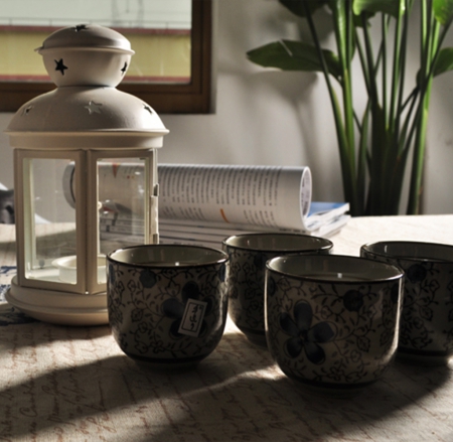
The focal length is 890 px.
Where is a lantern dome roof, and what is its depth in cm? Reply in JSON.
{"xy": [86, 95], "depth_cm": 58.8}
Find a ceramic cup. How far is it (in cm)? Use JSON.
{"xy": [332, 319], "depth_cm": 46.8}
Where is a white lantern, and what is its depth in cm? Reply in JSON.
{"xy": [83, 175], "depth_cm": 58.3}
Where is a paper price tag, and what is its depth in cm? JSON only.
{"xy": [192, 317], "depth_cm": 50.4}
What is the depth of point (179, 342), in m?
0.503
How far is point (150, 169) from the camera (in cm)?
62.0
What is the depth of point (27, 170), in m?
0.608
